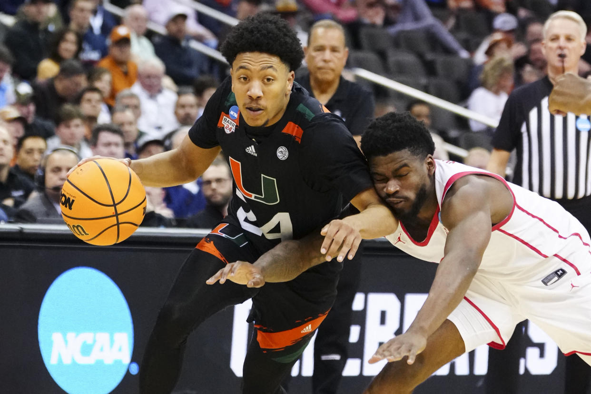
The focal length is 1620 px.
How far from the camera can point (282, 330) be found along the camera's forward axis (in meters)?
8.09

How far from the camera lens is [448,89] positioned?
20734 mm

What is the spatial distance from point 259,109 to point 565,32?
3.61 meters

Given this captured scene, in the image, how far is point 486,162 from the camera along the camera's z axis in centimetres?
1505

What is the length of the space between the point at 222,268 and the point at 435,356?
108 centimetres

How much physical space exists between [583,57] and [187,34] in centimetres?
528

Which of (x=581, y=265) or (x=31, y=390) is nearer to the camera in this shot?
(x=581, y=265)

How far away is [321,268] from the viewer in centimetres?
800

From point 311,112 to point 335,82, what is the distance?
3.21 m

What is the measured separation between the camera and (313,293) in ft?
26.5

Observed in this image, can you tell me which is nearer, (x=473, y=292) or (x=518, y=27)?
(x=473, y=292)

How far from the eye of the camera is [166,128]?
16562 mm

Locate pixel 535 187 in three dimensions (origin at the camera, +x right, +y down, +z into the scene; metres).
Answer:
(1.55, -0.06, 10.51)

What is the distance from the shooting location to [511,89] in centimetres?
1952

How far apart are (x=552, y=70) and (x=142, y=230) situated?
2819mm

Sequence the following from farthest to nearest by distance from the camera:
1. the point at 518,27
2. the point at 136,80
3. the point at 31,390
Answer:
1. the point at 518,27
2. the point at 136,80
3. the point at 31,390

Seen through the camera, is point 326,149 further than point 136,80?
No

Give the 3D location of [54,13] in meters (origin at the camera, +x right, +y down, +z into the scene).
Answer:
(-2.62, -2.00, 17.67)

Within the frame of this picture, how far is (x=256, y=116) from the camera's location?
23.8ft

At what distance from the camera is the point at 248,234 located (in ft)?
26.4

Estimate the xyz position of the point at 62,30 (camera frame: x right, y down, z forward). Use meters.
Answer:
(-2.35, -1.67, 16.31)

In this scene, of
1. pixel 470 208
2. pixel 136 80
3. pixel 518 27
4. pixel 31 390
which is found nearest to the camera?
pixel 470 208

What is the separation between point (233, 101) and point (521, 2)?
59.3 ft
